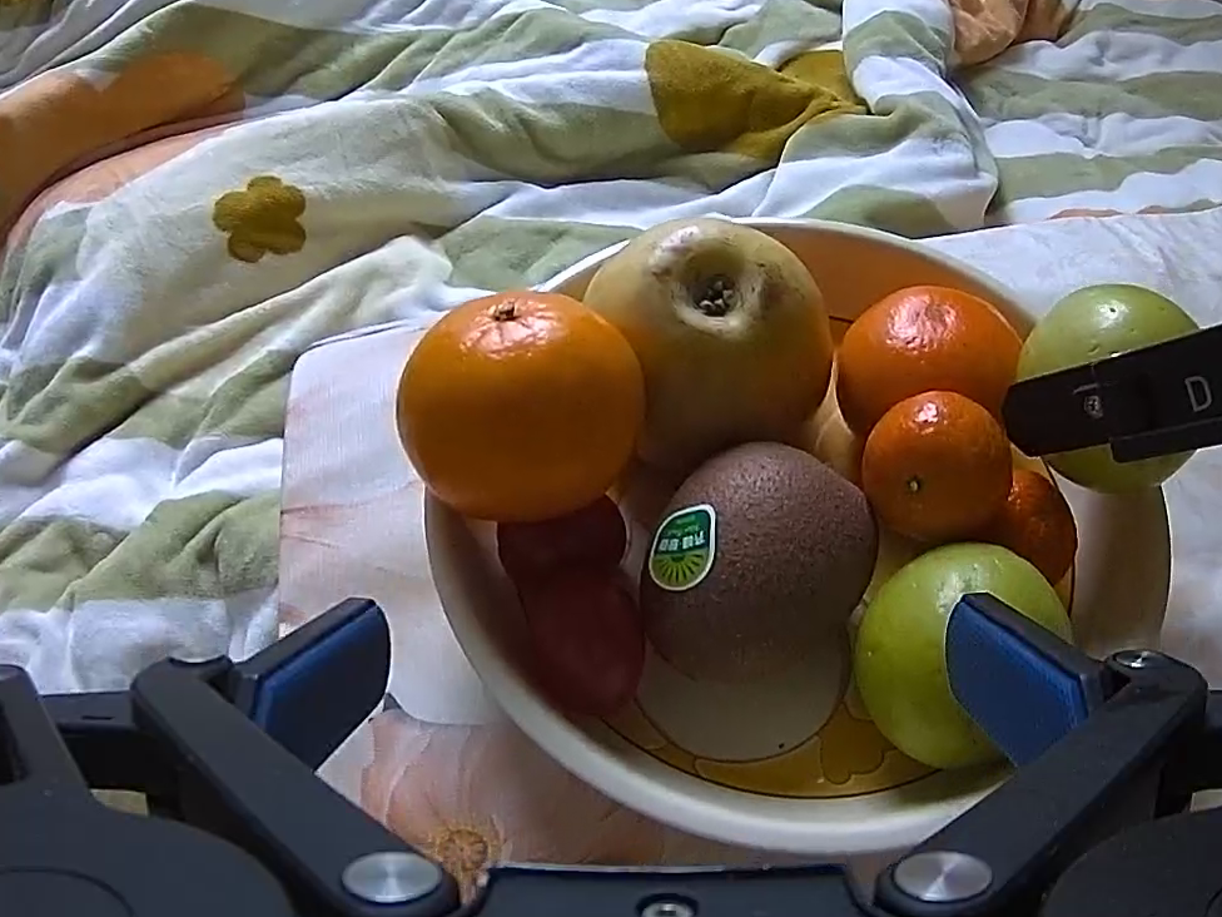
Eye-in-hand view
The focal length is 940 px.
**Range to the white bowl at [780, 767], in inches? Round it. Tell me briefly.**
8 inches or so.

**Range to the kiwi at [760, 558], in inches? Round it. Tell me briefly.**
8 inches or so.

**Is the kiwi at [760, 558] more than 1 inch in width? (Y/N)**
Y

